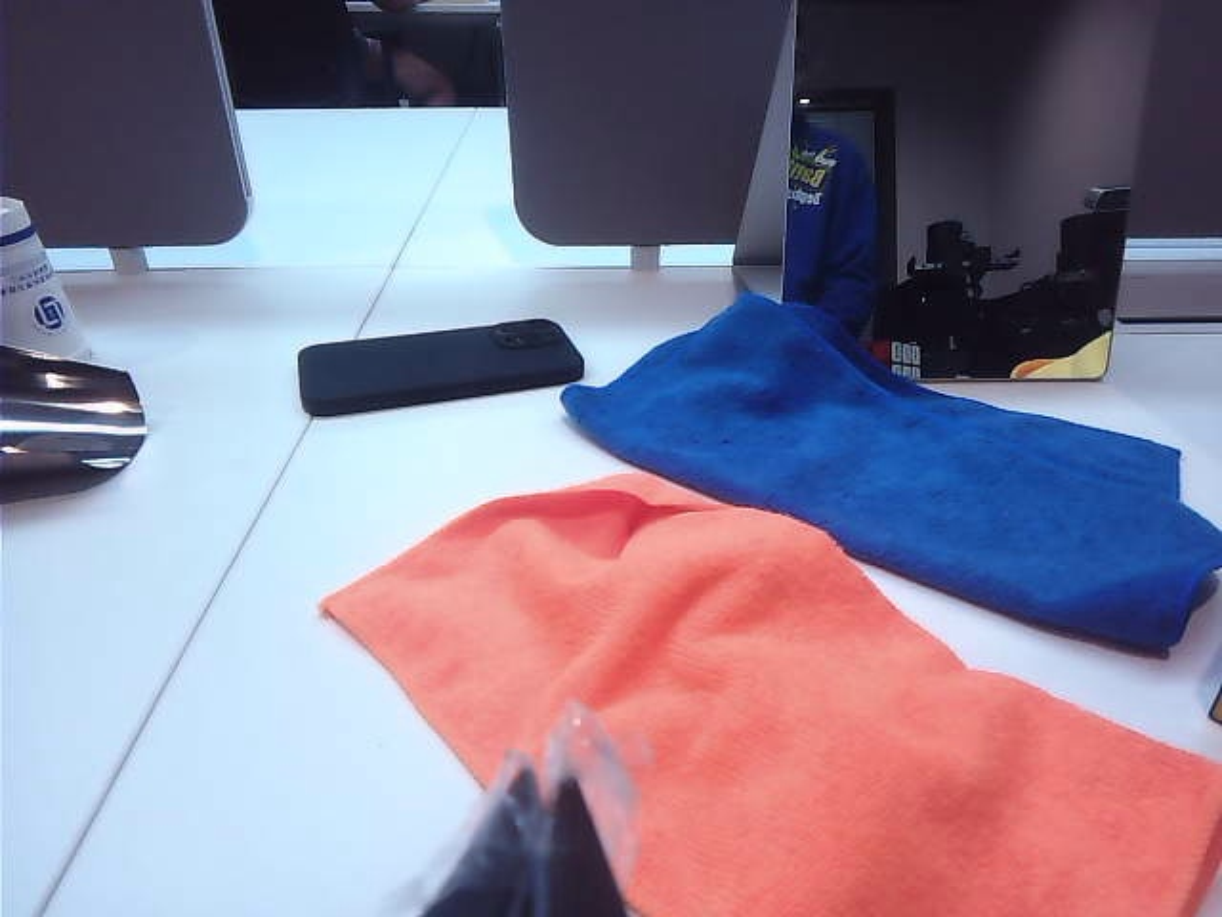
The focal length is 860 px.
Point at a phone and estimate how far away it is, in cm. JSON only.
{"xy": [346, 377], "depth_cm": 49.7}
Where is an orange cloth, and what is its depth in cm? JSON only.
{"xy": [837, 772], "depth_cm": 25.3}
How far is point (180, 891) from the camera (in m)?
0.24
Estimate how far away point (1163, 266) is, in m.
0.69
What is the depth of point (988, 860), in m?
0.24
